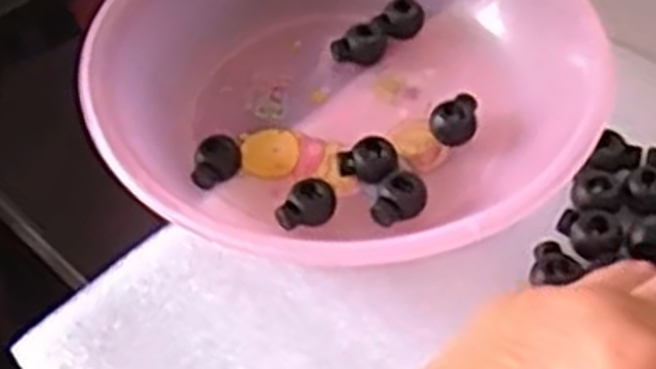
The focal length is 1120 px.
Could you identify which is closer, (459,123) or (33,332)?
(33,332)

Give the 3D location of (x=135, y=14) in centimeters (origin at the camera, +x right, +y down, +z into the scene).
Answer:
(-7.8, -6.9, 44.8)

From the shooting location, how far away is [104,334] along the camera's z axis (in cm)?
37.8

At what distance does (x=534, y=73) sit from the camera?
0.431m

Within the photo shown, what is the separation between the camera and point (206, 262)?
1.299 ft

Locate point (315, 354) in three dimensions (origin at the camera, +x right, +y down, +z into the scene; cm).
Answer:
(-0.4, 5.7, 37.4)

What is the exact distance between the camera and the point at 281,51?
0.477m

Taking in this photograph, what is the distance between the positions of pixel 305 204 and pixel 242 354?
6.1 centimetres

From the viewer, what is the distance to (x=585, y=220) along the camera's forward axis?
400 mm

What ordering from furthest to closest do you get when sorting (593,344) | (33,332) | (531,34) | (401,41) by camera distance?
(401,41) > (531,34) > (33,332) > (593,344)

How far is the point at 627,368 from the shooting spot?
0.266 meters

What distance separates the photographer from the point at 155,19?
17.84 inches

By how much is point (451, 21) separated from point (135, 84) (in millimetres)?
139

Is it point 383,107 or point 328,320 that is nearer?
point 328,320

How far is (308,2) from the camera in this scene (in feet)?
1.575

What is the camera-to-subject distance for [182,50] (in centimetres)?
45.9

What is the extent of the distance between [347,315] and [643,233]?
10.5 centimetres

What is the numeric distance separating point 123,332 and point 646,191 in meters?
0.192

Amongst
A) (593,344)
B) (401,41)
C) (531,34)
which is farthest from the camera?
(401,41)

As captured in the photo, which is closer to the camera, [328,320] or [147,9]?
[328,320]

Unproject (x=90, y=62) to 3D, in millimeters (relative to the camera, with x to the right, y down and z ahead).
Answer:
(-90, -46, 418)

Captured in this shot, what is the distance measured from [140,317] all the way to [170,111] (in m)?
0.093

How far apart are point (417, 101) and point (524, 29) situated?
51 millimetres
